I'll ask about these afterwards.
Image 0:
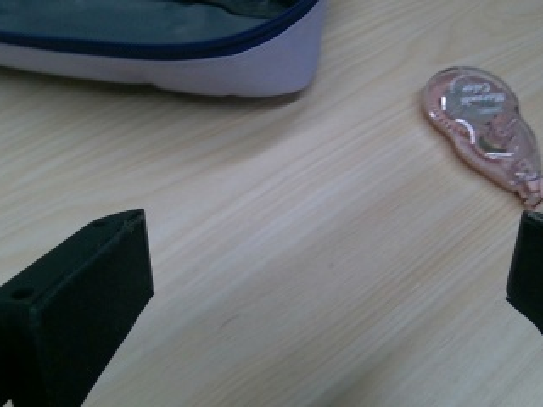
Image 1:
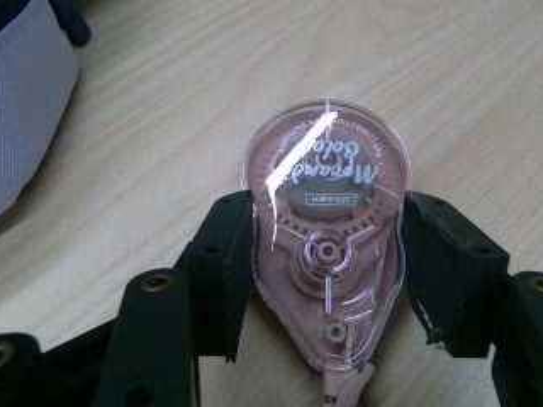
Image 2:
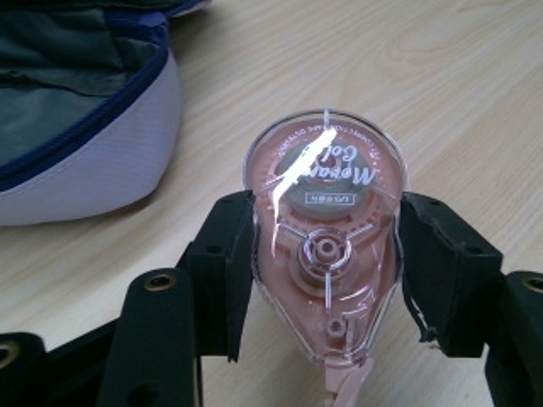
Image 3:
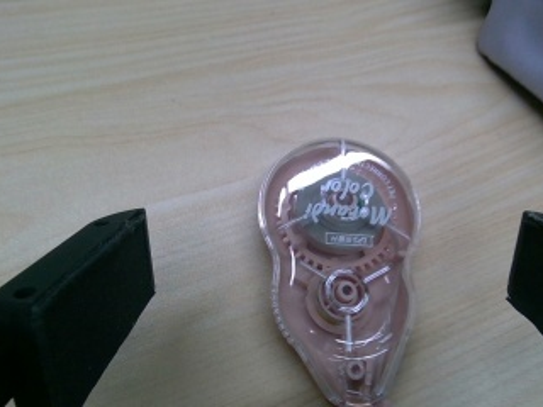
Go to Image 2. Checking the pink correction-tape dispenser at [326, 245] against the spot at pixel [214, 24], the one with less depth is the pink correction-tape dispenser at [326, 245].
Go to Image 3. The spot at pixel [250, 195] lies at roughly 13.0 centimeters from the camera.
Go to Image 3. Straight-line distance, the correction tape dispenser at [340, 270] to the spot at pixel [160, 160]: 7.6 centimeters.
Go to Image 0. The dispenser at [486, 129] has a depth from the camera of 18.8 centimeters.
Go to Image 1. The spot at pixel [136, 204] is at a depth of 12.4 centimeters.
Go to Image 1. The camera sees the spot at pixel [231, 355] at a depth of 7.7 centimeters.
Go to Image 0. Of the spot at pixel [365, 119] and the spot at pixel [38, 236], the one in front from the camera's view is the spot at pixel [38, 236].
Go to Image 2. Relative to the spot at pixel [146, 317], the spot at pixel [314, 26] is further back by 19.4 centimeters.
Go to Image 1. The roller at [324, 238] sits 9.0 centimeters from the camera.
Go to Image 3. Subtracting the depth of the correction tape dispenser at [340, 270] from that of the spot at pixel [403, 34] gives 7.6 centimeters.
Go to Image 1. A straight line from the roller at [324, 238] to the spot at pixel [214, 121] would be 7.1 centimeters long.
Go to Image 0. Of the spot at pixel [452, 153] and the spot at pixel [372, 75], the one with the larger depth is the spot at pixel [372, 75].
